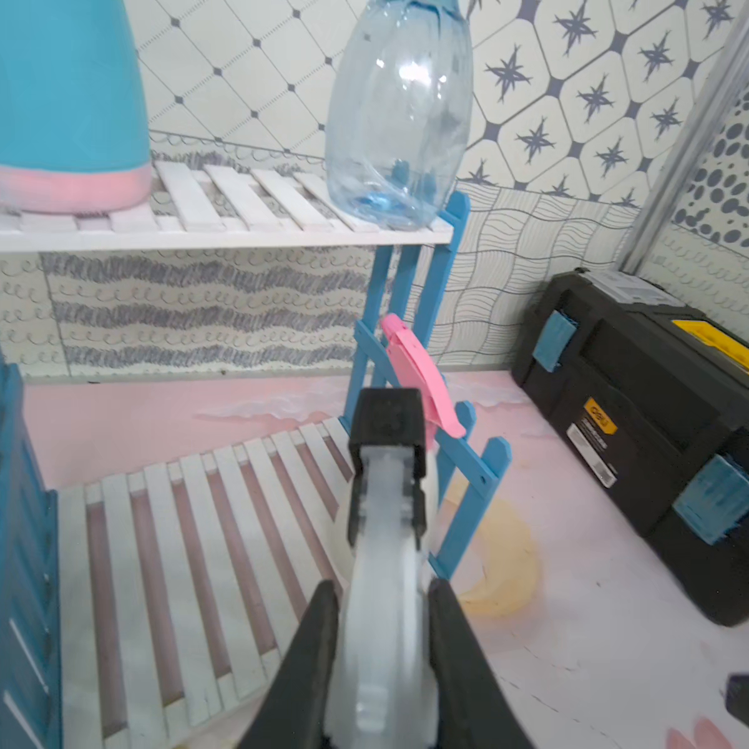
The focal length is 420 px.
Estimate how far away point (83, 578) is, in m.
0.314
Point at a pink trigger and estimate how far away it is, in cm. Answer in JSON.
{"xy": [417, 372], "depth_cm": 27.9}
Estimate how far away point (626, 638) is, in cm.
38.8
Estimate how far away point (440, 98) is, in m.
0.235
